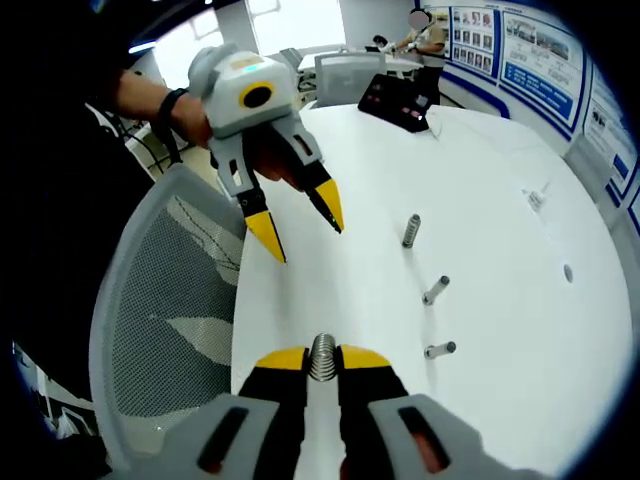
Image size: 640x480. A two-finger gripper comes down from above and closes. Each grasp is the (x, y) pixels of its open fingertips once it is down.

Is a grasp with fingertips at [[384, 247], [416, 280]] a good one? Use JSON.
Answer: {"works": false, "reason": "misses"}

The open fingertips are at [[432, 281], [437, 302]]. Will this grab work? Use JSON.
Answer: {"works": true}

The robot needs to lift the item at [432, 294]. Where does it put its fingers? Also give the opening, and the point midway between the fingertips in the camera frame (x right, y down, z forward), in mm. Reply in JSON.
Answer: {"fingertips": [[422, 279], [448, 304]], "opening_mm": 42, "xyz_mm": [124, 49, 206]}

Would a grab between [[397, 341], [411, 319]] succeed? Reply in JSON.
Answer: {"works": false, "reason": "misses"}

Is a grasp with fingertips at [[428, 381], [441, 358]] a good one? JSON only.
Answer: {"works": false, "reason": "finger_hits_object"}

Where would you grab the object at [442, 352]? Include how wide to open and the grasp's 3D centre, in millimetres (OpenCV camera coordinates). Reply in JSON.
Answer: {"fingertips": [[426, 346], [452, 354]], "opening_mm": 33, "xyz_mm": [118, 104, 172]}

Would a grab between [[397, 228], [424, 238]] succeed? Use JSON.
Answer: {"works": true}

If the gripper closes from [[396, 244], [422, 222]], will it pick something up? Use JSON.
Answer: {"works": true}

